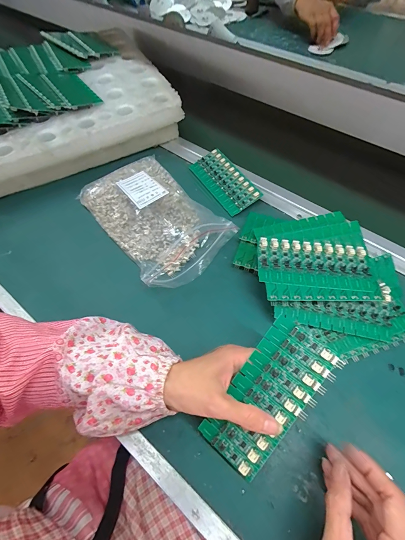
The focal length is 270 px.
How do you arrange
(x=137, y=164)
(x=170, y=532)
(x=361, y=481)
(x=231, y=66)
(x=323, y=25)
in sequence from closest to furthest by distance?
(x=361, y=481)
(x=170, y=532)
(x=137, y=164)
(x=231, y=66)
(x=323, y=25)

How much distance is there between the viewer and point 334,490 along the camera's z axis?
21.9 centimetres

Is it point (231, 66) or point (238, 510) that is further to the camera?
point (231, 66)

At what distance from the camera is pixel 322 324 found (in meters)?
0.322

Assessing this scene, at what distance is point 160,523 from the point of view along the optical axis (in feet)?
1.167

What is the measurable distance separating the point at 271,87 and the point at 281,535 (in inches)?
28.39

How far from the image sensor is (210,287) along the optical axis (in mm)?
390

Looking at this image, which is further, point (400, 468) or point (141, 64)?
point (141, 64)

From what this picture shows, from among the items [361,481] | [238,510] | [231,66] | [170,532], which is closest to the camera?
[361,481]

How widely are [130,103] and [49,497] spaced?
0.634m

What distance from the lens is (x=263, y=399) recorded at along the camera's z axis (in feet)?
0.823

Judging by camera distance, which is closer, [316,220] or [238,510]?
[238,510]

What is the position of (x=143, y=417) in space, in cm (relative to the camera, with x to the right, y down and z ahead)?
(-5.9, 14.7, 26.8)

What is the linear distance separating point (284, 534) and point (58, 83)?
32.52 inches

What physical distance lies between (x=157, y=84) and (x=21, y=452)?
1.185m

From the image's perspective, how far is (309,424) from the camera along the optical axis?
11.46 inches

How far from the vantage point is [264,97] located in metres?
0.600

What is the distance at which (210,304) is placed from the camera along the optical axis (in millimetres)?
399

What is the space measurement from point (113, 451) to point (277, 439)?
0.302 metres

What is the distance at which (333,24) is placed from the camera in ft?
2.338

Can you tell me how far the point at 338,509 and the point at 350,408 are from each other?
0.113 metres

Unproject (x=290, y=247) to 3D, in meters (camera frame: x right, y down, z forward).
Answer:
(0.112, -0.029, 0.342)

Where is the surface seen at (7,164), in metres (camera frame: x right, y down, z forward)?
(-0.315, -0.170, 0.434)
